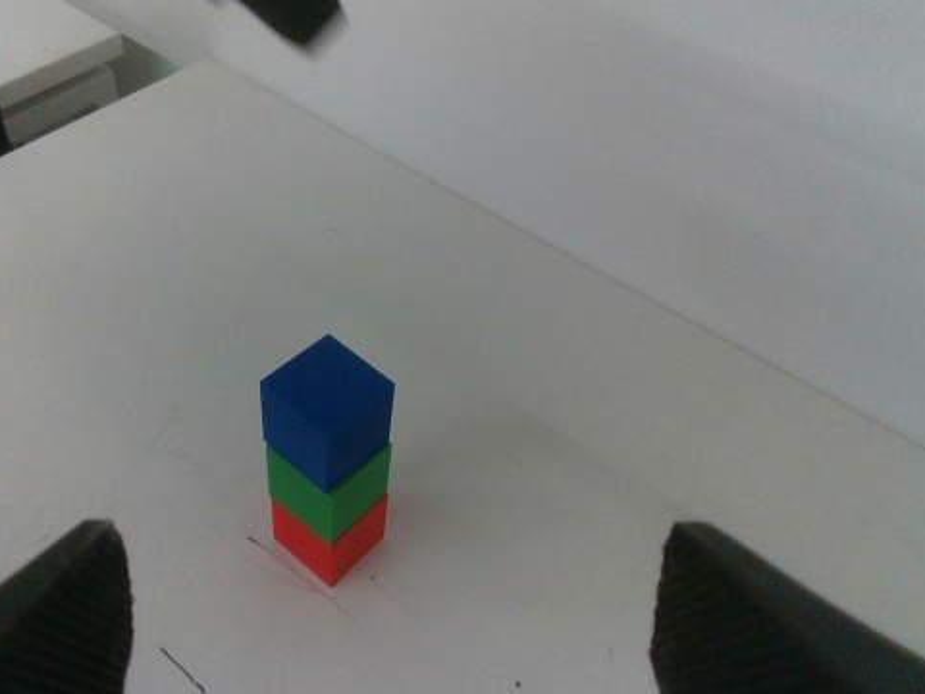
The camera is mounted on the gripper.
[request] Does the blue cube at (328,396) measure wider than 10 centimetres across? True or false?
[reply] False.
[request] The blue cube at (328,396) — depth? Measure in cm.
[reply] The blue cube at (328,396) sits about 43.7 centimetres away.
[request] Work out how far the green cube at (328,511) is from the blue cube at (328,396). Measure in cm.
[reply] 7.2 centimetres
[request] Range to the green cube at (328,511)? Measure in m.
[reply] Its depth is about 0.469 metres.
